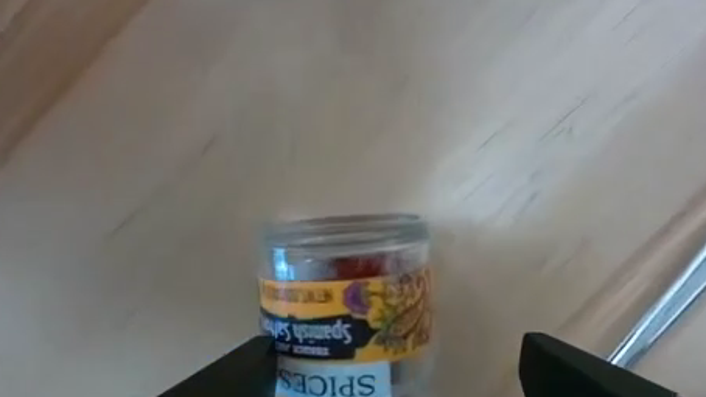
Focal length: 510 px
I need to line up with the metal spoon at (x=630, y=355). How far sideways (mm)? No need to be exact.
right: 71 mm
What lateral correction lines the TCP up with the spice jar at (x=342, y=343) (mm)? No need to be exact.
left: 12 mm
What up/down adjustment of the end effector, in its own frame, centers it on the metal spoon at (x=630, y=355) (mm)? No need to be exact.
down: 19 mm
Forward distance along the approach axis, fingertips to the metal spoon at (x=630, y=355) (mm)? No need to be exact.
33 mm
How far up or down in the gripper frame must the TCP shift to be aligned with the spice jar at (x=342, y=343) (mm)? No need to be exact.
up: 6 mm
